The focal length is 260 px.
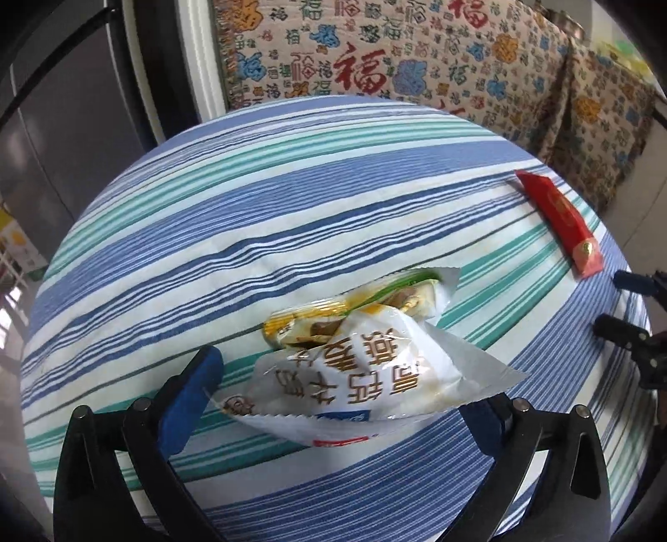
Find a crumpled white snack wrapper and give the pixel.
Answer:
[354, 366]

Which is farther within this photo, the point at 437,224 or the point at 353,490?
the point at 437,224

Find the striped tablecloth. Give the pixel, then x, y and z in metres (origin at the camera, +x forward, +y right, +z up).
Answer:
(291, 200), at (0.198, -0.031, 0.060)

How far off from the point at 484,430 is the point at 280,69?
2.254 feet

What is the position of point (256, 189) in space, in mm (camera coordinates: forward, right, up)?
(206, -64, 74)

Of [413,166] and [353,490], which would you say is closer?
[353,490]

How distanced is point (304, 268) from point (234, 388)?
82 millimetres

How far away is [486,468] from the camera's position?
0.092 metres

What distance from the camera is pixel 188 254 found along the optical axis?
16.3 cm

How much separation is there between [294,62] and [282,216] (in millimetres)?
522

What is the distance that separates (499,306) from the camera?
148mm

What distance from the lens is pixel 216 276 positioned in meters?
0.153

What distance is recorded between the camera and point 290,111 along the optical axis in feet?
1.078

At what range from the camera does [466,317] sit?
0.470 feet

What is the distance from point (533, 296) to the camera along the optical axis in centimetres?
15.2

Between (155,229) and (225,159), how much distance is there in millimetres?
114

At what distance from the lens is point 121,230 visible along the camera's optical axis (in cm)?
18.3

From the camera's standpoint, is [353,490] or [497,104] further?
[497,104]

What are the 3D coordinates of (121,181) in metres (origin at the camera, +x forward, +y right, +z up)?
(0.237, -0.276, 0.125)
